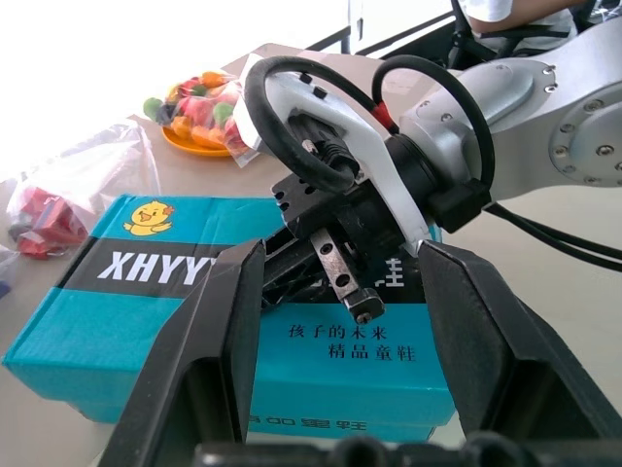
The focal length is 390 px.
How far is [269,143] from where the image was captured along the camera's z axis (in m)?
0.109

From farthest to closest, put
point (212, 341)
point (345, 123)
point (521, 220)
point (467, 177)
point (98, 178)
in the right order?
point (98, 178) → point (521, 220) → point (467, 177) → point (345, 123) → point (212, 341)

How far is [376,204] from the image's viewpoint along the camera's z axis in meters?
0.164

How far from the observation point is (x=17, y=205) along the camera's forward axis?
37.5 centimetres

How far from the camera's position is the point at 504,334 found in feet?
0.208

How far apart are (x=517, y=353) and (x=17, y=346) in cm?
23.4

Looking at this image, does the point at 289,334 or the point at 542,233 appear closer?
the point at 289,334

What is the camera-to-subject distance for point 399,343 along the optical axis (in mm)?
186

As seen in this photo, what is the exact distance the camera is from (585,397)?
0.058 m

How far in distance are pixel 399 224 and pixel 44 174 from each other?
0.372 m

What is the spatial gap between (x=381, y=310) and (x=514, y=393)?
86 mm

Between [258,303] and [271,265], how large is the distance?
0.085 metres

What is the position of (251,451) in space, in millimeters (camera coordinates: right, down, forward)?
(-8, 30, 52)

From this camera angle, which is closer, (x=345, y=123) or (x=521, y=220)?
(x=345, y=123)

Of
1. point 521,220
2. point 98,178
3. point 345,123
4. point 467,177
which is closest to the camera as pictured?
point 345,123

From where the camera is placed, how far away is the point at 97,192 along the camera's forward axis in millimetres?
360

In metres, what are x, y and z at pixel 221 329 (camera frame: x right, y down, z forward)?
(-0.015, 0.016, 0.064)

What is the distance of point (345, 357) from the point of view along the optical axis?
0.183 metres

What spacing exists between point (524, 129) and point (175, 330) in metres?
0.171

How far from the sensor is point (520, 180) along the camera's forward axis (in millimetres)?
191

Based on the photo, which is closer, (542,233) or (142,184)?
(542,233)

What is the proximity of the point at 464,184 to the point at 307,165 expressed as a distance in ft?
0.325

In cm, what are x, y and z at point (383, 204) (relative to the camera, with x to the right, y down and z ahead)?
(3.1, -1.3, 16.4)
